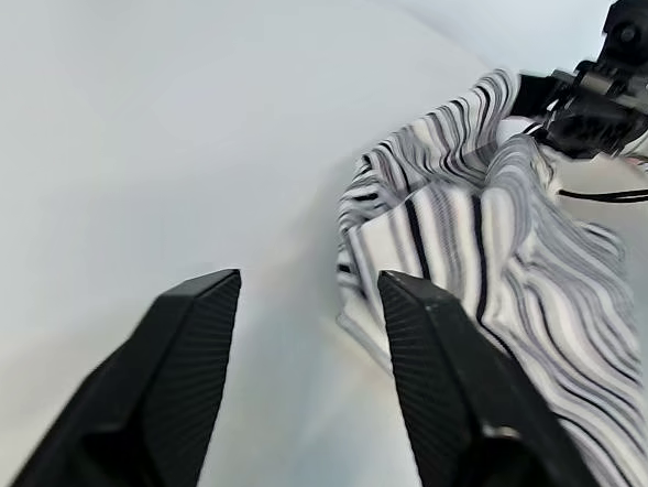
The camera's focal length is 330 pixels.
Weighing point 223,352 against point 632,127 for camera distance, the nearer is point 223,352.
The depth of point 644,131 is 23.0 cm.
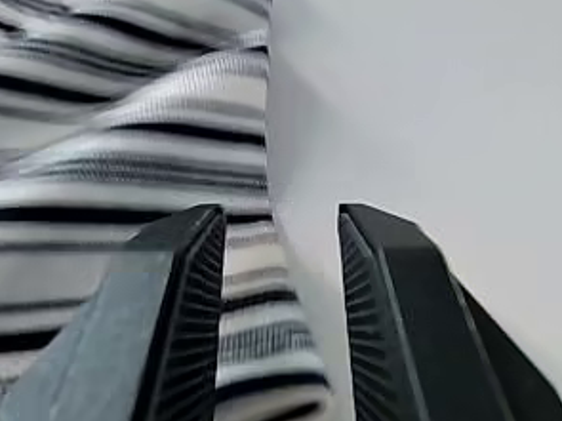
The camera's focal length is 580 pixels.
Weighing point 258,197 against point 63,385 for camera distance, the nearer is point 63,385.
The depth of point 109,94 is 13.1 cm.
